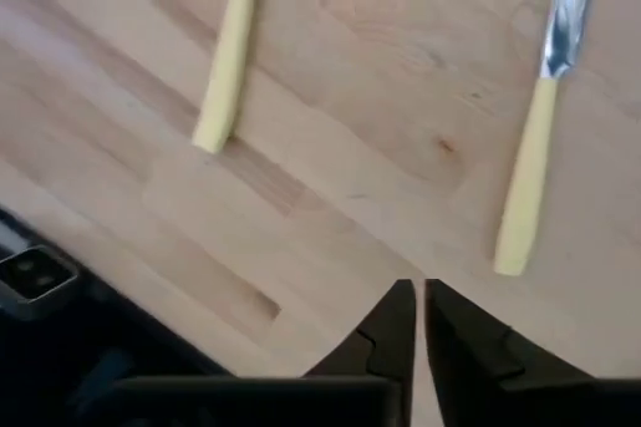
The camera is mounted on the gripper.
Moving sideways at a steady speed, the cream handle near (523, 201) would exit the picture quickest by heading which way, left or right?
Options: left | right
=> right
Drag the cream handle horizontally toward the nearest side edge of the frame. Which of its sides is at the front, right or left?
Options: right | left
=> right
